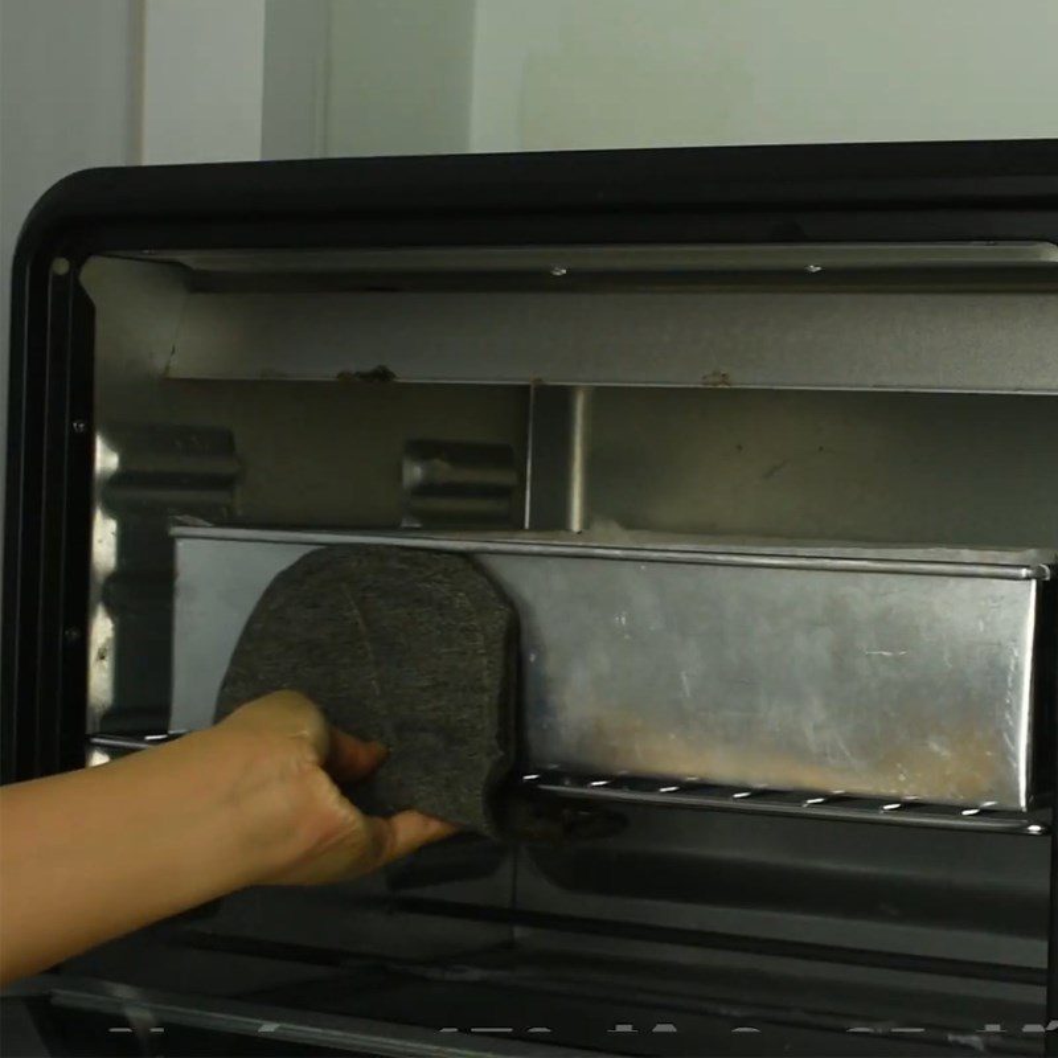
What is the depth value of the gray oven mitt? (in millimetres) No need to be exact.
~985 millimeters
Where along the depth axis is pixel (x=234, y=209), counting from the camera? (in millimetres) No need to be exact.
~987 millimeters
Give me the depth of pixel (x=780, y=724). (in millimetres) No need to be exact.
~948 millimeters
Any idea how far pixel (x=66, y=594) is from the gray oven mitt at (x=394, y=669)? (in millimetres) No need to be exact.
~150 millimeters
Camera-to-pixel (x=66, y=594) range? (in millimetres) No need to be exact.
~1039 millimeters
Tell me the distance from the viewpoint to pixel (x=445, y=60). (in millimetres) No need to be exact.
~1307 millimeters
